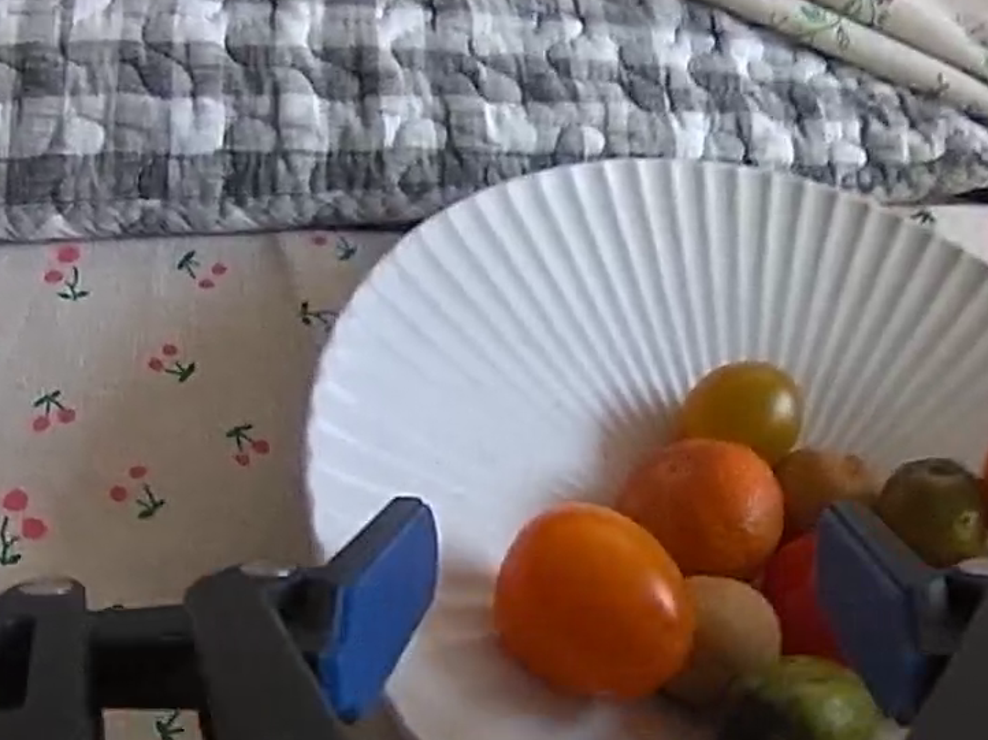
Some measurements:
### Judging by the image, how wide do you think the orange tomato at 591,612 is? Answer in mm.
about 38 millimeters

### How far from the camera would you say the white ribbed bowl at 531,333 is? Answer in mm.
about 244 millimeters

